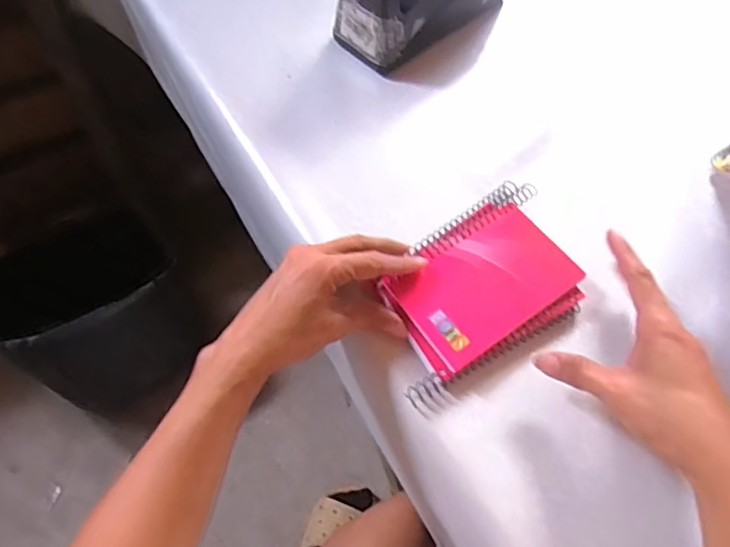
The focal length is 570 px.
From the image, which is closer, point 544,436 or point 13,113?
point 544,436

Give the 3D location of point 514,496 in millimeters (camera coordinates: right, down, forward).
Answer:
(91, 133, 363)

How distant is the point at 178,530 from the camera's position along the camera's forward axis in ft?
1.09

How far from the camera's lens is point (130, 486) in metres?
0.34

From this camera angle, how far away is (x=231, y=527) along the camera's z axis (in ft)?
3.51

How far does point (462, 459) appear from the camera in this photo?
0.38 meters

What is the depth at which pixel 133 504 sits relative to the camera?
0.34 metres

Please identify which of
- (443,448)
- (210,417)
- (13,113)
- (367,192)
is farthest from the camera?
(13,113)

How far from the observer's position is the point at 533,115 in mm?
533

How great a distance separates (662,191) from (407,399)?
0.958 ft

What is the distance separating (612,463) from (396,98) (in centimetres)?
34.7

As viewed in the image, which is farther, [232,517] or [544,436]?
[232,517]

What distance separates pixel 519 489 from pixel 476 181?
239mm

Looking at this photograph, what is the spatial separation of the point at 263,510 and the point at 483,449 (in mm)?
809

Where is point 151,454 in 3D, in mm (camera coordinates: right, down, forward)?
(-126, 104, 348)

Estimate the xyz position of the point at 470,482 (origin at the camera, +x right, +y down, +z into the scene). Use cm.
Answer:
(6.6, 12.8, 37.3)

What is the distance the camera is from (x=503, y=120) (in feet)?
1.70

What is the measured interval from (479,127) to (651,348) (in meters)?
0.26

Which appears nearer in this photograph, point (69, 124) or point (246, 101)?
point (246, 101)

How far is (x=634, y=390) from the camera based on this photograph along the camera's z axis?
33.4 cm

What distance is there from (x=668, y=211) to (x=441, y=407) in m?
0.26

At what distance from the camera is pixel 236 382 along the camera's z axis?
353 mm

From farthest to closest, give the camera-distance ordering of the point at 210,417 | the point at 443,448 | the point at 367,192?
the point at 367,192 > the point at 443,448 > the point at 210,417
